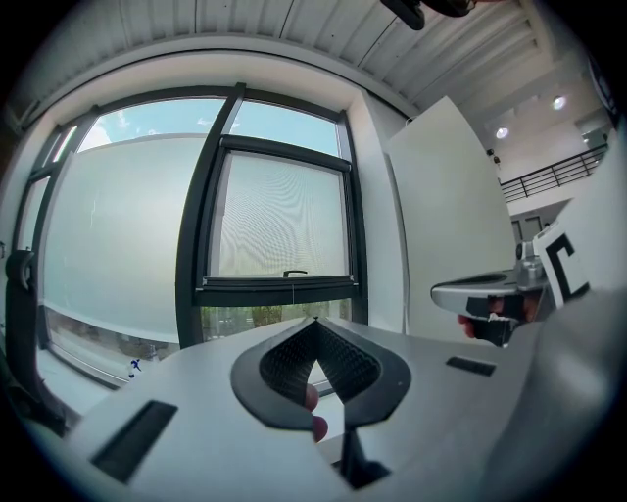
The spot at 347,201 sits 929 millimetres from the camera.
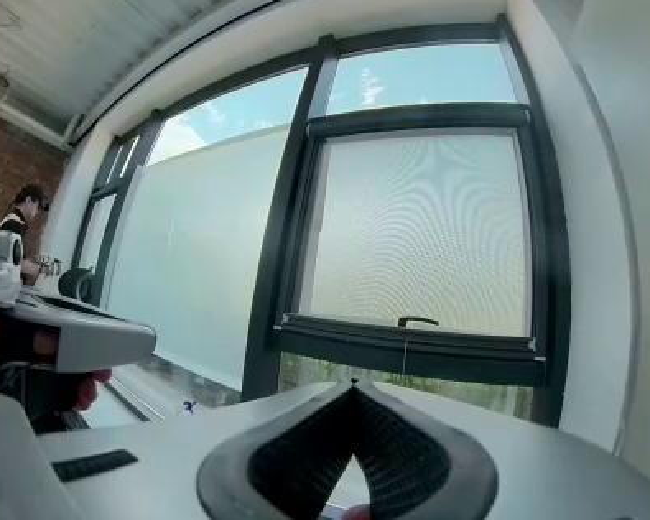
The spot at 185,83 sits 1557 millimetres from the camera.
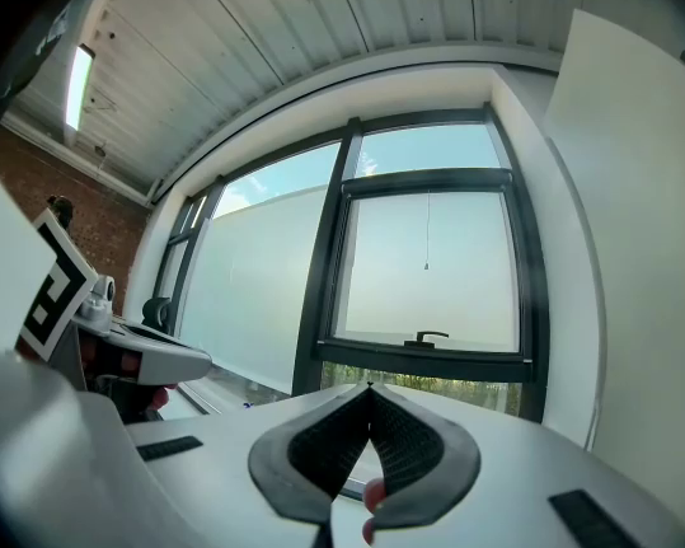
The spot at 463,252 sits 737 millimetres from the camera.
